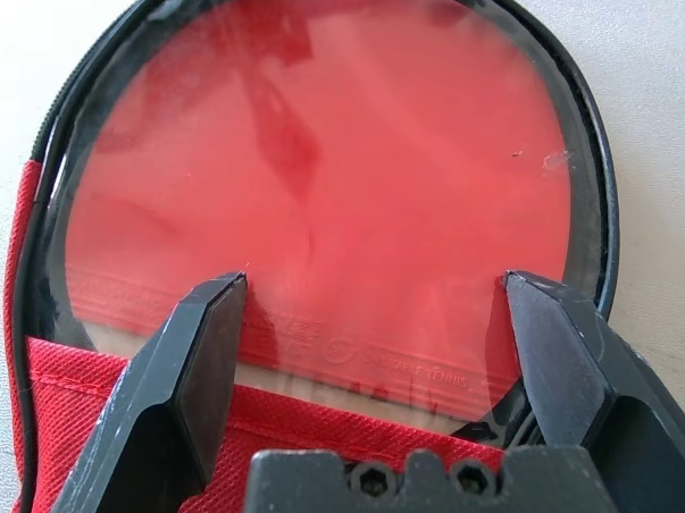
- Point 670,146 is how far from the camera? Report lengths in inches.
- The camera sees point 670,146 at a depth of 5.5 inches.
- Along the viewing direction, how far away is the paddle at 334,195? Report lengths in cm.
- In this image, the depth of the paddle at 334,195 is roughly 15.1 centimeters.
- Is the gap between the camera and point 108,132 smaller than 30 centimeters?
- yep
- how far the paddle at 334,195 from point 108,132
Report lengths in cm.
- The actual distance between the paddle at 334,195 and point 108,132 is close to 7.9 centimeters.
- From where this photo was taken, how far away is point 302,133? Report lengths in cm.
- Relative to the camera, point 302,133 sits at a depth of 15.8 centimeters.
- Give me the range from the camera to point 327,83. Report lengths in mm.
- The distance between the lens and point 327,83 is 163 millimeters.
